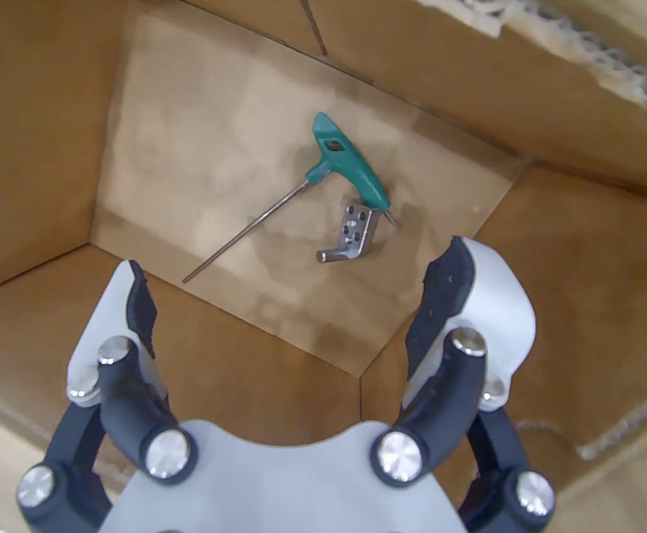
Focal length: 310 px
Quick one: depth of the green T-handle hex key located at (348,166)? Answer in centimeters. 19.6 centimeters from the camera.
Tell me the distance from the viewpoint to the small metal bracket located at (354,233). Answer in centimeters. 21.4 centimeters from the camera.
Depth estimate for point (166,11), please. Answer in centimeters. Estimated at 17.3 centimeters.
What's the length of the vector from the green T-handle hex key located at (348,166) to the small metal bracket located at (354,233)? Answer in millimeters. Just about 46 millimeters.
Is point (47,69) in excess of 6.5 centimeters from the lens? Yep.
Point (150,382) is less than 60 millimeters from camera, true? Nope.
